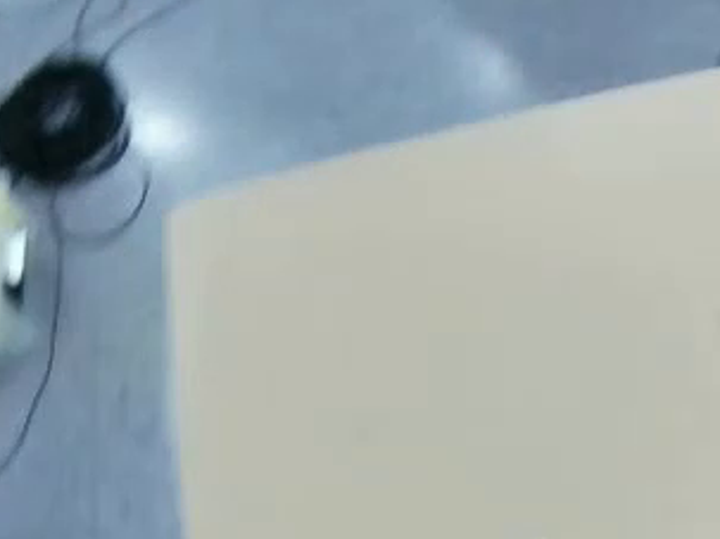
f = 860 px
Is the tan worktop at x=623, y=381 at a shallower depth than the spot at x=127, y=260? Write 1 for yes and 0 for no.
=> 1
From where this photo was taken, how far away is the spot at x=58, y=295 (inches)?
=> about 70.1 in
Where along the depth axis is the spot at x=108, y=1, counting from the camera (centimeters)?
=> about 224.2 cm
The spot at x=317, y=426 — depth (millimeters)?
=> about 479 mm
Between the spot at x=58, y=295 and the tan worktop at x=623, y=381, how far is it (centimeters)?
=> about 155.1 cm
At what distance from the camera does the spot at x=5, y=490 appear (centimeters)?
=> about 158.5 cm
